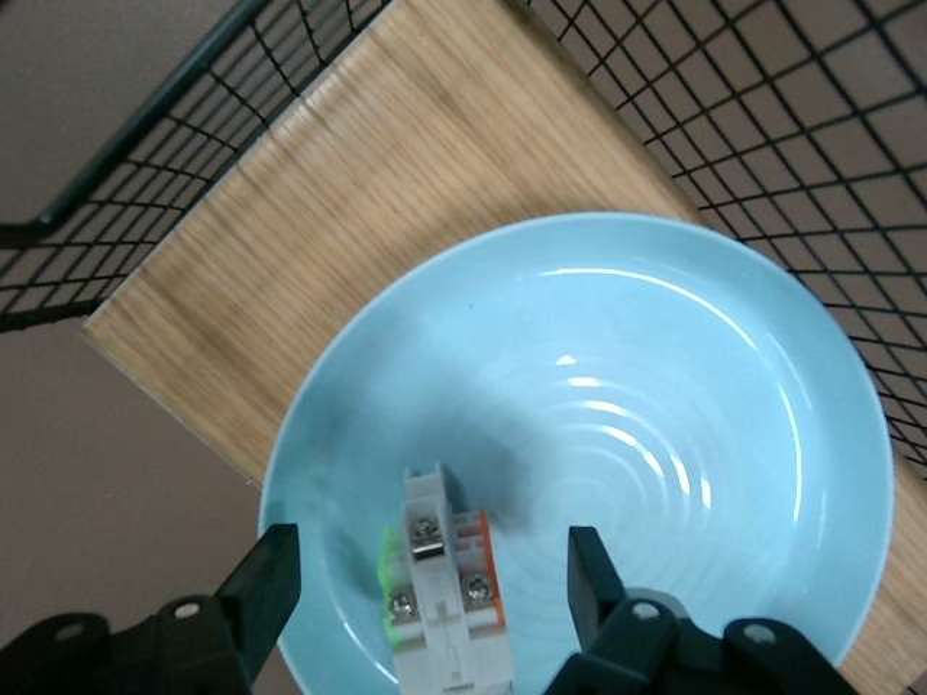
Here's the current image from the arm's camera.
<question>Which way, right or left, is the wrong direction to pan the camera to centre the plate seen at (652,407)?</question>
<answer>left</answer>
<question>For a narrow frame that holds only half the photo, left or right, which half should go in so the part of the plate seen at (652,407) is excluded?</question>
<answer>left</answer>
